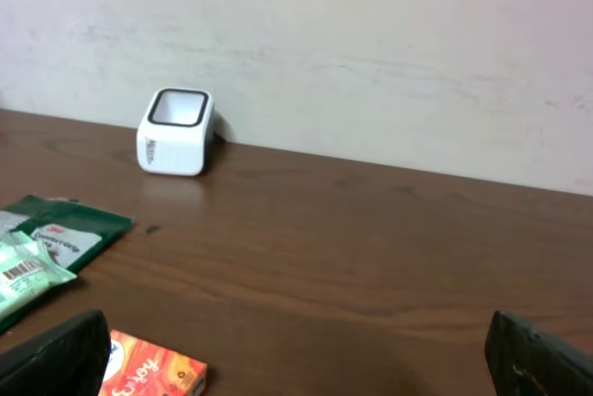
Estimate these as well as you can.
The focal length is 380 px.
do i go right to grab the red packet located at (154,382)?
no
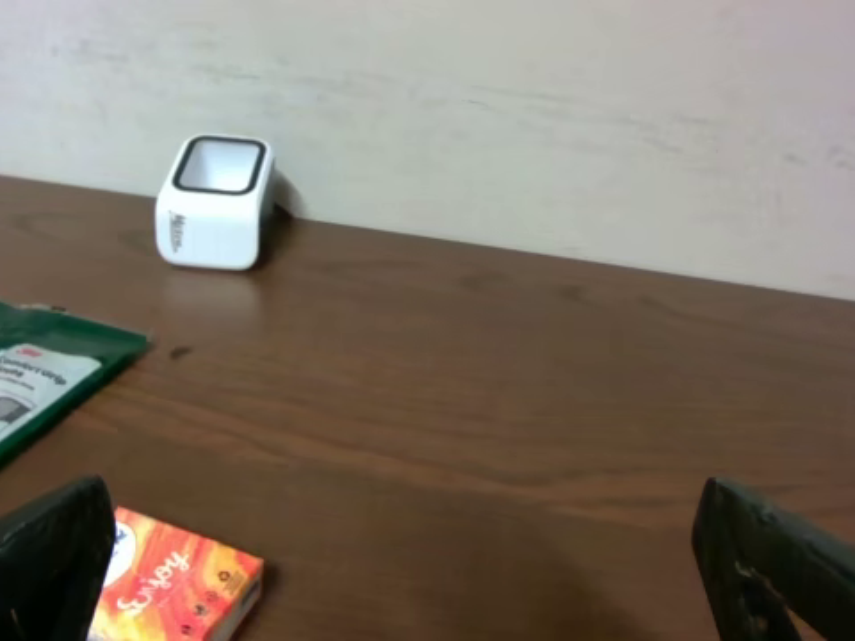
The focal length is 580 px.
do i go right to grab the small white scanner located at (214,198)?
no
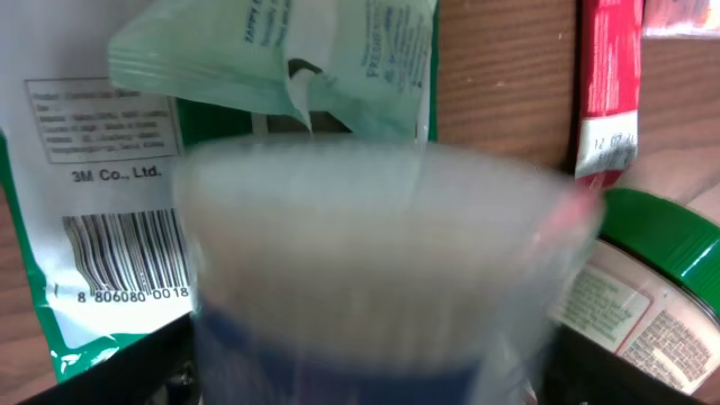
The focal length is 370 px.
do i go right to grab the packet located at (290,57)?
no
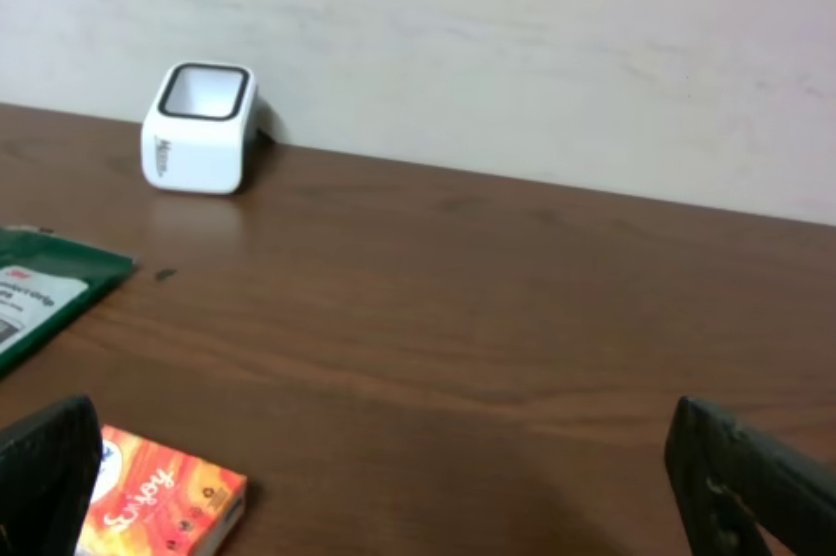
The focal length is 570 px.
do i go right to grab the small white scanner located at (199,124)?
no
